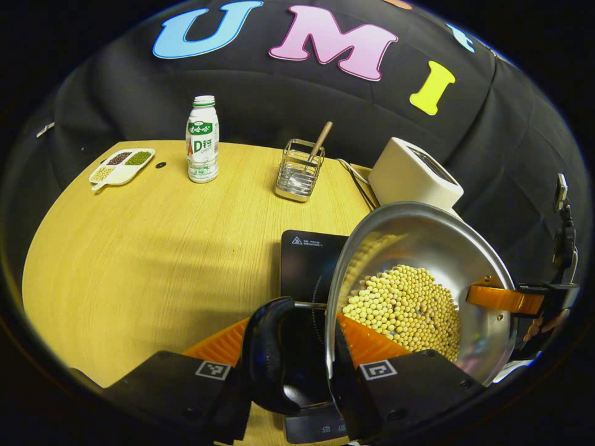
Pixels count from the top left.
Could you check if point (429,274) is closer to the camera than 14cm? no
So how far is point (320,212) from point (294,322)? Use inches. 11.0in
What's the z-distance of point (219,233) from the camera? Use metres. 0.299m
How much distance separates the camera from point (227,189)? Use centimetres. 38.4cm
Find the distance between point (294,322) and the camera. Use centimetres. 14.8cm
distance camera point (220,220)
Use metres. 0.320m
